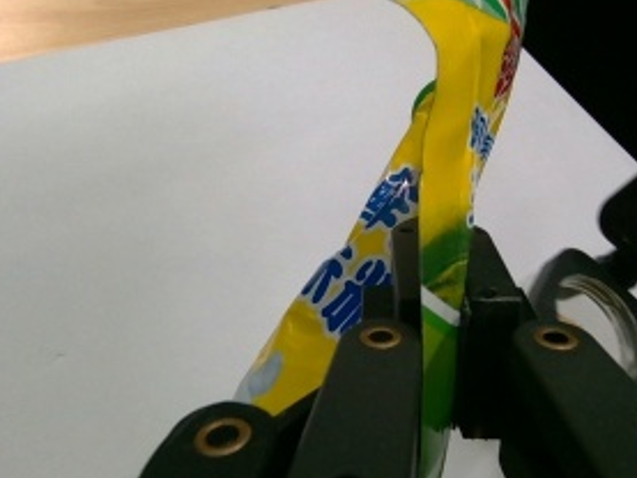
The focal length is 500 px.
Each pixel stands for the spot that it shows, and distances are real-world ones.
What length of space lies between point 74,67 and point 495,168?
0.303 m

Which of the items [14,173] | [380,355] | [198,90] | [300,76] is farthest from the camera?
[300,76]

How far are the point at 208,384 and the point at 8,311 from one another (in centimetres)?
9.0

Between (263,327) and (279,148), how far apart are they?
126 mm

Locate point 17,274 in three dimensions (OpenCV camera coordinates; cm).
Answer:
(-13.4, 1.6, 24.4)

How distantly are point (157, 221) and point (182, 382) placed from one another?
8.8cm

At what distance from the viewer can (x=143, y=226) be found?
0.904 feet

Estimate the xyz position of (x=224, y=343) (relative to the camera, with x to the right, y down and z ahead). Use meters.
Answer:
(-0.046, 0.053, 0.257)

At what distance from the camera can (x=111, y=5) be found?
375mm

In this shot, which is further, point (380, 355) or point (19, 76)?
point (19, 76)

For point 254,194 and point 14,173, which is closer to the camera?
point 14,173

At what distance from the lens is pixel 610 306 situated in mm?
253

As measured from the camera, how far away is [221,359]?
252 mm

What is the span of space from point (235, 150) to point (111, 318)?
0.127 metres

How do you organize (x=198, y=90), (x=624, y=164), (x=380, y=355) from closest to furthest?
(x=380, y=355)
(x=198, y=90)
(x=624, y=164)

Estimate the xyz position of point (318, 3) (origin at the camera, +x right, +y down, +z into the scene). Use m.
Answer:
(0.002, -0.199, 0.430)

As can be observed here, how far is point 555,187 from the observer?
1.359ft

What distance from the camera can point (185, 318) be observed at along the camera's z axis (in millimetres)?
257

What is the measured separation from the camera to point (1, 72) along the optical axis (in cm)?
29.6

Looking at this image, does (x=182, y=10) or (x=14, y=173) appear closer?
(x=14, y=173)

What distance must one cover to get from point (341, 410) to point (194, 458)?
0.017 meters

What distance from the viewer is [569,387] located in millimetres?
60

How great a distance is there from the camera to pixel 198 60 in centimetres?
35.0
